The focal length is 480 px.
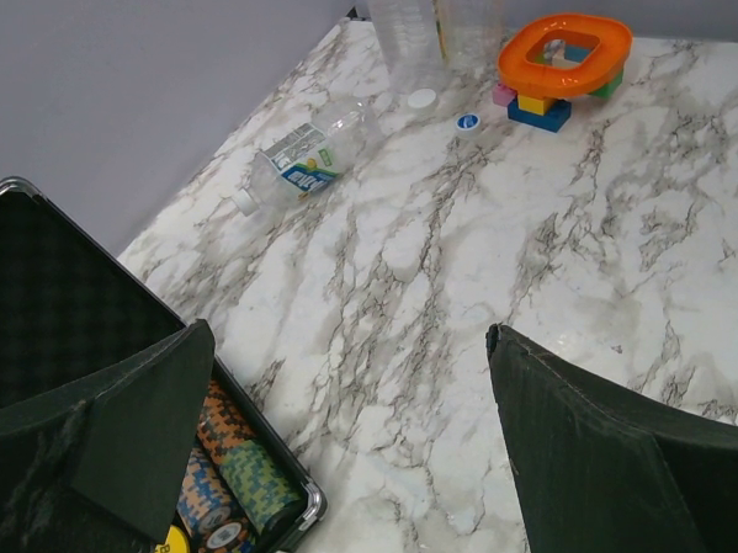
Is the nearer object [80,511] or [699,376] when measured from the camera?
[80,511]

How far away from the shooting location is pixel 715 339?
37.2 centimetres

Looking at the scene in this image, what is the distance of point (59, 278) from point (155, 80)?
345mm

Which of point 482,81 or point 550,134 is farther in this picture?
point 482,81

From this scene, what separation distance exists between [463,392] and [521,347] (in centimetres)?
30.2

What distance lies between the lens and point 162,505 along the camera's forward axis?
114mm

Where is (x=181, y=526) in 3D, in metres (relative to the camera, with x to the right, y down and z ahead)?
(-0.153, 0.204, 0.391)

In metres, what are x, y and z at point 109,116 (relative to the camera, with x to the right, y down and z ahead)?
(-0.323, -0.199, 0.595)

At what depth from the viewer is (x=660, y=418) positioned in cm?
7.8

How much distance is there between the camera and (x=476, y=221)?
0.51 meters

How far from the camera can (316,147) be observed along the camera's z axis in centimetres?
55.9

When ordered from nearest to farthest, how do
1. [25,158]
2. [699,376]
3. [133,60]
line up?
1. [699,376]
2. [25,158]
3. [133,60]

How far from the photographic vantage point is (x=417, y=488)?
376mm

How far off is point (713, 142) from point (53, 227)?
0.61 meters

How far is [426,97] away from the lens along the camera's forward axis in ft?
2.06

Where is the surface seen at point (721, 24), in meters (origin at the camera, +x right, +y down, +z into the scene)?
(0.424, -0.304, 0.574)

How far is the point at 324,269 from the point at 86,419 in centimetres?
44.8

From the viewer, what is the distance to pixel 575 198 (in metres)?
0.48

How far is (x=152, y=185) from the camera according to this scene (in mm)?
671

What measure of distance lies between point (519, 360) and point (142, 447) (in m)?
0.09

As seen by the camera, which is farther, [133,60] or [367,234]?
[133,60]

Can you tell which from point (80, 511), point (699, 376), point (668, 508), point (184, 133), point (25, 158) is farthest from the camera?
point (184, 133)

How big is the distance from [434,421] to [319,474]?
10.6cm
